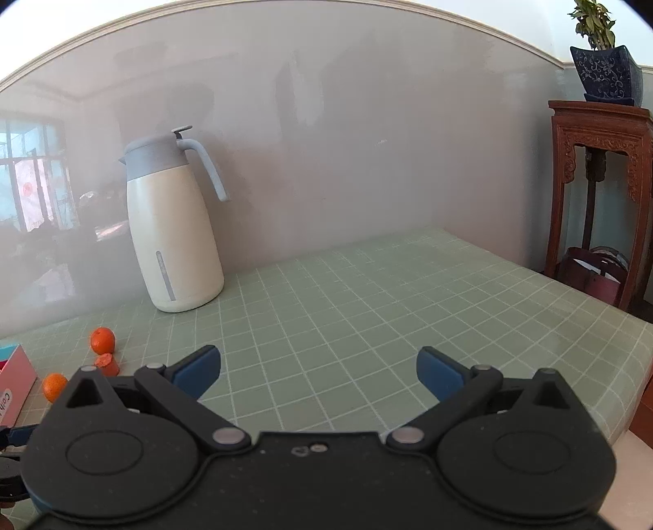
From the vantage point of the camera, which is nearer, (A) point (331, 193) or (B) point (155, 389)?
(B) point (155, 389)

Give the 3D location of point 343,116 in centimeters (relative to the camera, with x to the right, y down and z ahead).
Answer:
(4.6, -30.7, 52.5)

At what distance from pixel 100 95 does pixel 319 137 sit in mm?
433

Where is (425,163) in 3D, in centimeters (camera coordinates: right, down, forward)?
(23.2, -25.1, 61.0)

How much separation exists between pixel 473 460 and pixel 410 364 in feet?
0.787

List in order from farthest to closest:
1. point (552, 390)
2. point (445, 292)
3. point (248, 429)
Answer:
point (445, 292), point (248, 429), point (552, 390)

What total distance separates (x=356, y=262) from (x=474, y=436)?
47.0 centimetres

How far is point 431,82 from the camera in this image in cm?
54.9

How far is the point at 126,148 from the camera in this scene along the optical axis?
34.8 cm

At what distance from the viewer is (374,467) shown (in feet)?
0.157

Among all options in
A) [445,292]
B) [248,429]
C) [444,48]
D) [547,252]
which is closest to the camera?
[248,429]

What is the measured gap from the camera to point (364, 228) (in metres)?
0.616

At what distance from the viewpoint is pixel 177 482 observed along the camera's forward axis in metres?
0.039

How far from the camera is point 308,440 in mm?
56

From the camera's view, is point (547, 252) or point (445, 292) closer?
point (445, 292)

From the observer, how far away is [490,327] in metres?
0.296

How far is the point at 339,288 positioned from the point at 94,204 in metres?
0.467

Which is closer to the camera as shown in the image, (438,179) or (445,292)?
(445,292)

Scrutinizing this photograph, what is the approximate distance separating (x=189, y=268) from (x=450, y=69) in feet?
2.323

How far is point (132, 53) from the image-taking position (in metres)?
0.357

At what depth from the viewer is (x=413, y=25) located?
0.486 m

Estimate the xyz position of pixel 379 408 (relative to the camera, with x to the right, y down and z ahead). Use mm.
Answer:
(49, 108, 230)

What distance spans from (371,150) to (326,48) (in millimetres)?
231
